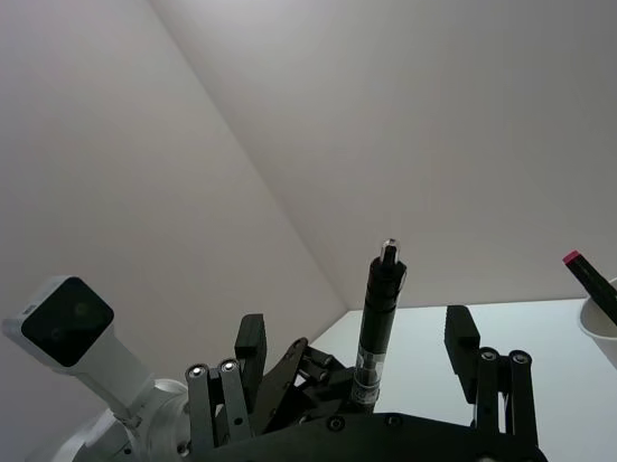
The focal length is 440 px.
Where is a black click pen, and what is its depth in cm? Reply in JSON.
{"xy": [388, 271], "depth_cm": 14.5}
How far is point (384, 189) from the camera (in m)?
0.744
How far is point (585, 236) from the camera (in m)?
0.525
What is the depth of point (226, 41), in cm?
84.8
